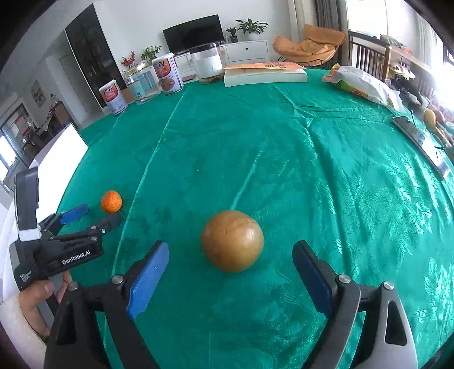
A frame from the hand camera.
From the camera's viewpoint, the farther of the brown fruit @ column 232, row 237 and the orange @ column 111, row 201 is the orange.
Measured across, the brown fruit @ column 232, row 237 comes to 4.4 cm.
